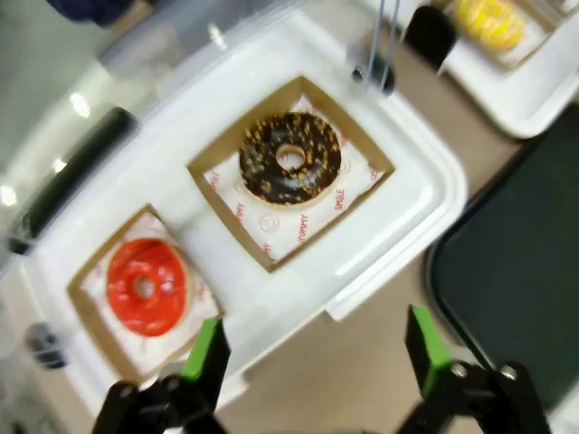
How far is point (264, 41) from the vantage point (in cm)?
34.0

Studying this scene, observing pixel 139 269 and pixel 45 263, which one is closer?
pixel 139 269

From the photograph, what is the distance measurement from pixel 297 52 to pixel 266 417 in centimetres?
38.3

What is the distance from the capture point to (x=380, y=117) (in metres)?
0.299

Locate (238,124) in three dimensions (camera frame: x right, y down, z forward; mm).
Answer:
(-47, -90, 292)

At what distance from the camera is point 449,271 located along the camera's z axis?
0.285 meters

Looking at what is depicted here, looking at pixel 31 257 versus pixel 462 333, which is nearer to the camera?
pixel 462 333

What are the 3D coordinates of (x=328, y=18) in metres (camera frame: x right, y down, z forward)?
(0.047, -0.243, 0.339)

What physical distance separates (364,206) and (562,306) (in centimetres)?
26.0

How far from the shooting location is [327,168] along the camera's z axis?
27.3cm

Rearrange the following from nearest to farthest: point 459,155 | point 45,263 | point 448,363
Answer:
point 448,363
point 459,155
point 45,263

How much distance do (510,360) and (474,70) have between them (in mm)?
311

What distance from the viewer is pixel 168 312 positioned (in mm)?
270

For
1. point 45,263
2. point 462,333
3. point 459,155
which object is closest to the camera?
point 462,333

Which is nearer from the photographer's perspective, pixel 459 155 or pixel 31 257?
pixel 459 155

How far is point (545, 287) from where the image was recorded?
0.887 ft

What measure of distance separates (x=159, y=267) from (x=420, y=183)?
250 millimetres

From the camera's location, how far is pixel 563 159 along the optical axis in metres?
0.285

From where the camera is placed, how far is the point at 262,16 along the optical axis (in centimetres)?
32.4

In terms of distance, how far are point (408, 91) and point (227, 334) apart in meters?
0.307

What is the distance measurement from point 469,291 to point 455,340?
49 millimetres

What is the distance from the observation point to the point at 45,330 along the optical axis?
0.908ft

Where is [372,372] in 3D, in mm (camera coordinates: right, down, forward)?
(78, 142, 280)
